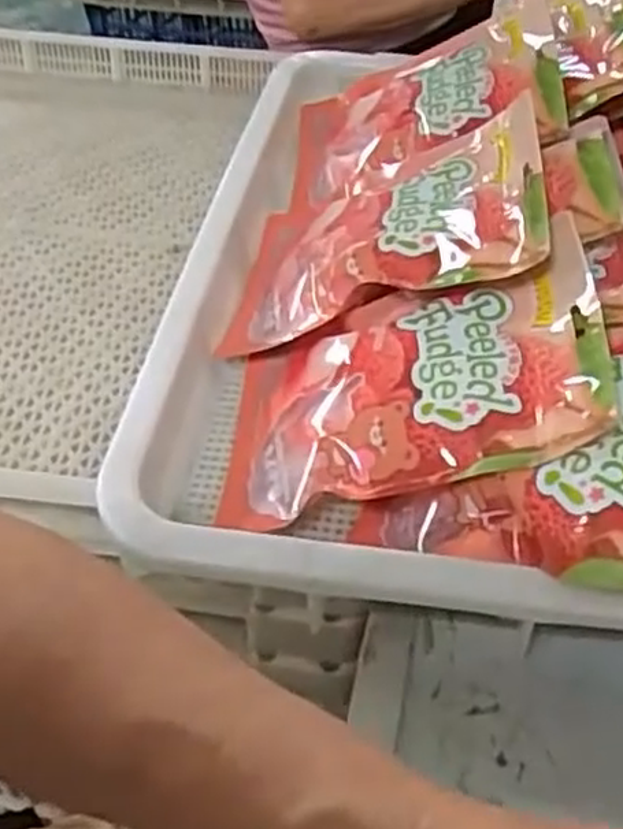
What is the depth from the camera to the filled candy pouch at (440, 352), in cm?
49.7
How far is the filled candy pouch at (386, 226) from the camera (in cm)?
57.3
